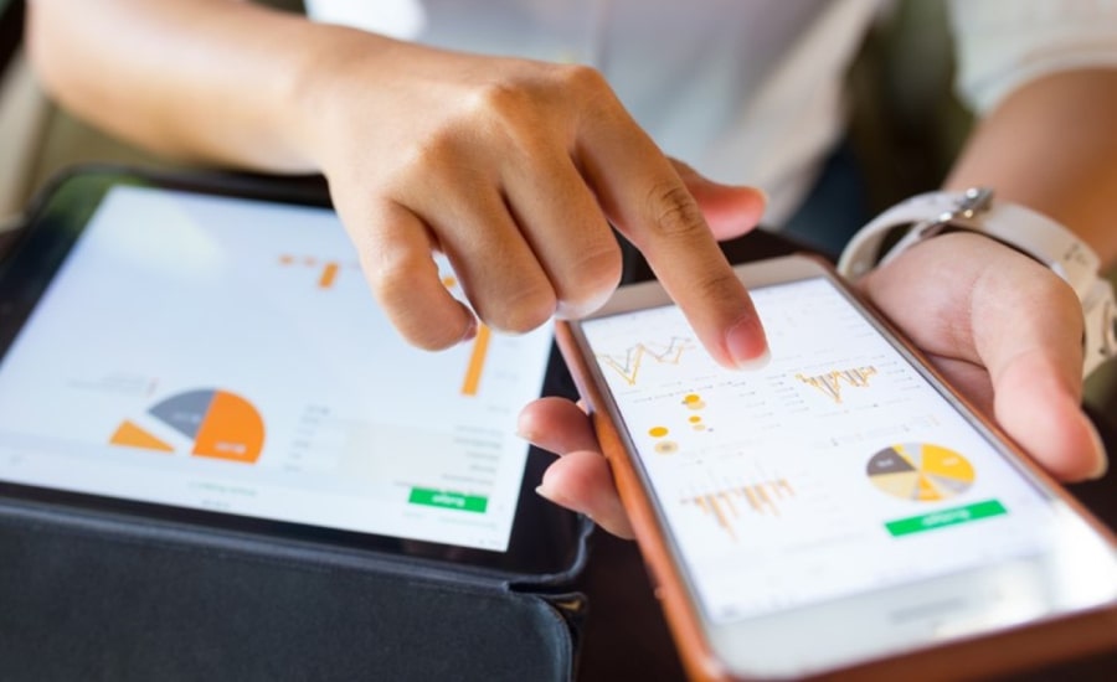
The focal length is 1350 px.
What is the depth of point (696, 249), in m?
0.247
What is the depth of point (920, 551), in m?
0.222
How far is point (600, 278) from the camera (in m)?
0.249
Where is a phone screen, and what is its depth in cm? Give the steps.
Position in the image: (808, 459)
Edge pixels: (585, 336), (1046, 548)
Size in the image = √((1046 - 585)² + (548 - 336)²) = 507 px
True size ≈ 9.0 cm
Distance = focal length · true size / size in the image = 1350 · 9.0 / 507 = 24.0 cm
